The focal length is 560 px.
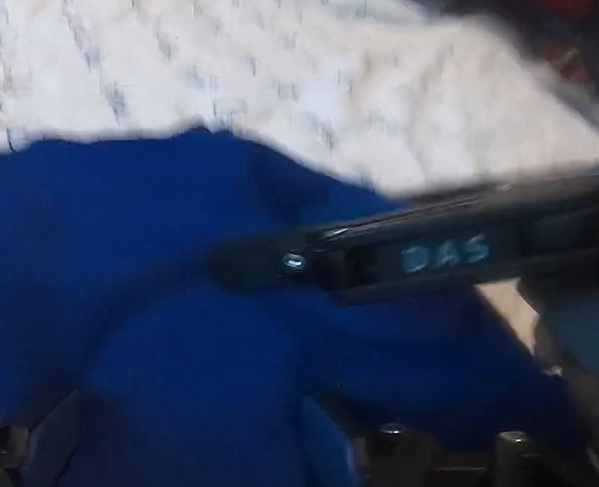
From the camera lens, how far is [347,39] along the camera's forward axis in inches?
22.21

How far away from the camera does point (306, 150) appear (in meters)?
0.337

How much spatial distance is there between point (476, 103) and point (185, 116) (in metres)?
0.342

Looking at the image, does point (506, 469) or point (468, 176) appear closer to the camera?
point (506, 469)

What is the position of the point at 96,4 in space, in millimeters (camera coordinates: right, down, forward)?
(-176, -222, 452)

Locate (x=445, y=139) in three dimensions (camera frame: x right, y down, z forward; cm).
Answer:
(11.8, -8.2, 43.0)

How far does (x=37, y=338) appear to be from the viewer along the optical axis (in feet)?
0.474

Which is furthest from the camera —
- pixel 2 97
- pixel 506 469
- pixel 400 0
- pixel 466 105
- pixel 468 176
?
pixel 400 0

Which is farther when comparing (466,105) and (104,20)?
(466,105)

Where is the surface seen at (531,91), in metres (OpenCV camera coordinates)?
(0.318, -0.203, 0.686)

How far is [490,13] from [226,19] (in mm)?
1314

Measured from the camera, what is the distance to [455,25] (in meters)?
0.769

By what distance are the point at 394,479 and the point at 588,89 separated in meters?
1.773

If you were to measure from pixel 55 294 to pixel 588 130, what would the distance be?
2.295 feet

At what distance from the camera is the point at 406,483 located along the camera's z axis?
0.080m

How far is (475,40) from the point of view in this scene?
744 millimetres

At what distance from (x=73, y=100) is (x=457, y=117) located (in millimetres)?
330

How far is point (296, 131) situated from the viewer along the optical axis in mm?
352

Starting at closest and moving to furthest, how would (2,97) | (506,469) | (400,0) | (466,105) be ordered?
(506,469) < (2,97) < (466,105) < (400,0)

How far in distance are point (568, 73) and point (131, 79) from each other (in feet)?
5.109

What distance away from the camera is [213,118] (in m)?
0.334

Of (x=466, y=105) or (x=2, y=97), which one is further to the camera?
(x=466, y=105)

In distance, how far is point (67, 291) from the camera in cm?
15.9
